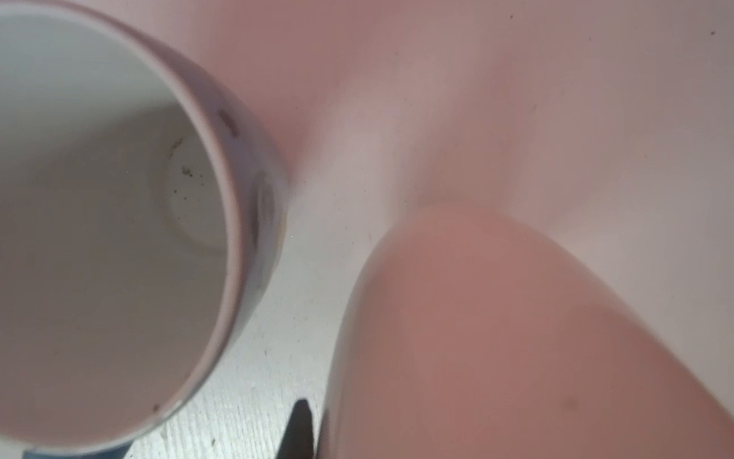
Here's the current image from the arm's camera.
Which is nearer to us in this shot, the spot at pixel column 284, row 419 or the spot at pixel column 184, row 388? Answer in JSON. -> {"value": "spot at pixel column 184, row 388"}
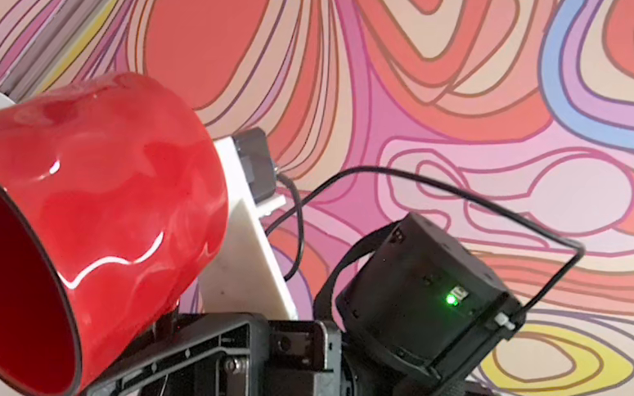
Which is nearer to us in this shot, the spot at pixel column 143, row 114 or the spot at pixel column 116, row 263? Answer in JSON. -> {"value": "spot at pixel column 116, row 263"}
